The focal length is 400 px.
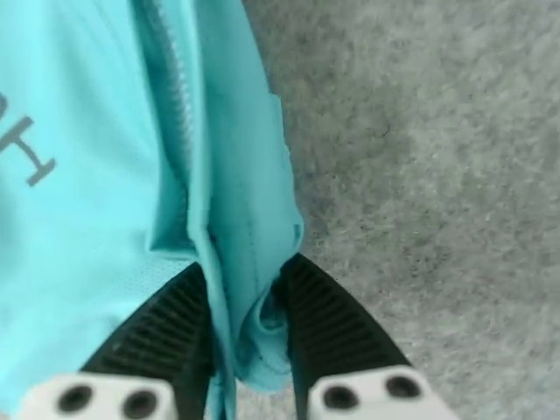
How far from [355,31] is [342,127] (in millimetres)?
28

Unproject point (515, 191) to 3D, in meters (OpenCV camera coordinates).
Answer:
(0.079, -0.005, 0.132)

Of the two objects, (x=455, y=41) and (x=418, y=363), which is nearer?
(x=455, y=41)

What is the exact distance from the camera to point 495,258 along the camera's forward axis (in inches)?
5.59

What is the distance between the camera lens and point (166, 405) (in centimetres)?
7.2

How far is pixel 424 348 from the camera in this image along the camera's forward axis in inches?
6.27

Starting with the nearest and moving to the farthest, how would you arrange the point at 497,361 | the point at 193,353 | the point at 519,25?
the point at 193,353 < the point at 519,25 < the point at 497,361

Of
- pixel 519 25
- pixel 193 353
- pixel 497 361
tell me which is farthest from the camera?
pixel 497 361

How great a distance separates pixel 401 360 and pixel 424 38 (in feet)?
0.29

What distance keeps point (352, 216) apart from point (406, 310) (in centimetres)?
4.5

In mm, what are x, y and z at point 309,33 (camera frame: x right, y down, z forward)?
(10, -50, 116)

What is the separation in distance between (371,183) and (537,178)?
53 mm

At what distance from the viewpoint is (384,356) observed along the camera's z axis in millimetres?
86

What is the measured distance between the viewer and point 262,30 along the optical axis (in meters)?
0.12

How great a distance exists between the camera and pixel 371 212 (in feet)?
0.45

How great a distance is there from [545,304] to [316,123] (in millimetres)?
110

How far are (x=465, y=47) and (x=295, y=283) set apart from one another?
84 millimetres

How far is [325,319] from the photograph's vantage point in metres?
0.10

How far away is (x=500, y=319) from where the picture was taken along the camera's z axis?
152mm

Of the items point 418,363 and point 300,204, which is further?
point 418,363

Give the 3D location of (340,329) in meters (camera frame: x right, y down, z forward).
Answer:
(0.015, 0.029, 0.094)

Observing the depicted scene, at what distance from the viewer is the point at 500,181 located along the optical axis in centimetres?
13.1

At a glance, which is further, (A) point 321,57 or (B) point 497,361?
(B) point 497,361
